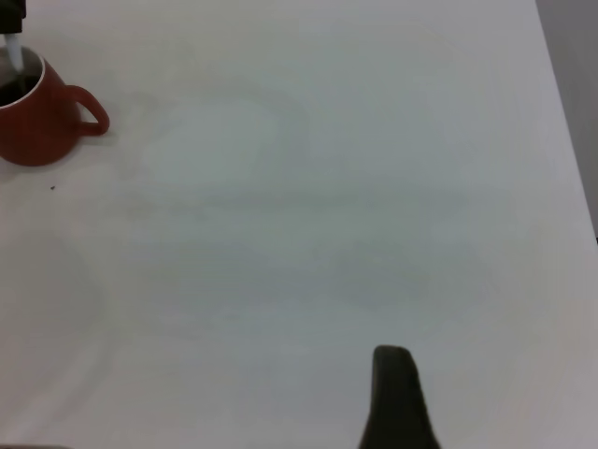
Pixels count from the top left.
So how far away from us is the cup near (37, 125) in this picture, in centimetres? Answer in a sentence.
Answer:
It's 53.7 centimetres away.
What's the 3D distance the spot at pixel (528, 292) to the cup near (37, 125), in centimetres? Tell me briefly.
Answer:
Looks like 47.4 centimetres.
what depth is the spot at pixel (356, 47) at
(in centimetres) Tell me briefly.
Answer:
About 66.4 centimetres from the camera.
